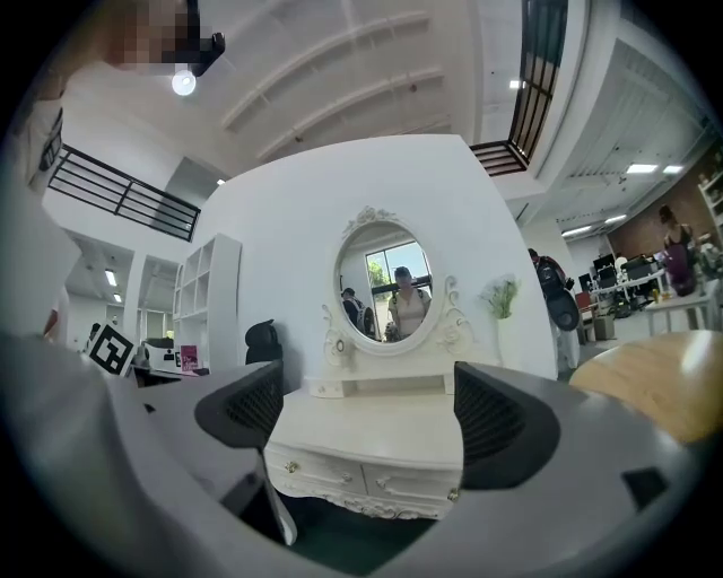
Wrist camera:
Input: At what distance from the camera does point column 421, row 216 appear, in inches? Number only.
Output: 30.7
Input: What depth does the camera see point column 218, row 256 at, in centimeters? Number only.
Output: 115.1
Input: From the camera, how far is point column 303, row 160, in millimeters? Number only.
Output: 1294
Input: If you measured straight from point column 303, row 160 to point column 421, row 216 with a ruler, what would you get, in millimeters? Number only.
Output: 1252
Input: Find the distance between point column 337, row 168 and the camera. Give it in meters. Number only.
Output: 1.085
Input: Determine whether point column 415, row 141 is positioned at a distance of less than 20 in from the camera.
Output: no
